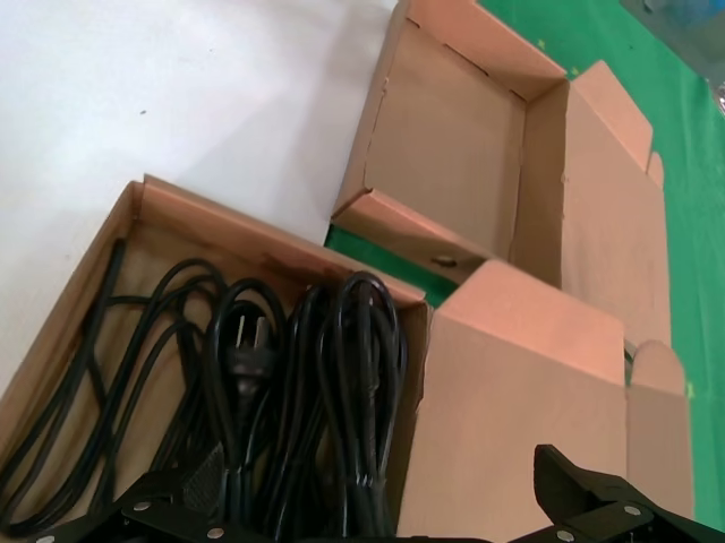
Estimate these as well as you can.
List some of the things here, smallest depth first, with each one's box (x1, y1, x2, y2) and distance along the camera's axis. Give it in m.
black power cable: [0, 241, 407, 541], 0.241 m
brown cardboard box: [0, 180, 691, 541], 0.301 m
brown cardboard box: [333, 0, 671, 345], 0.425 m

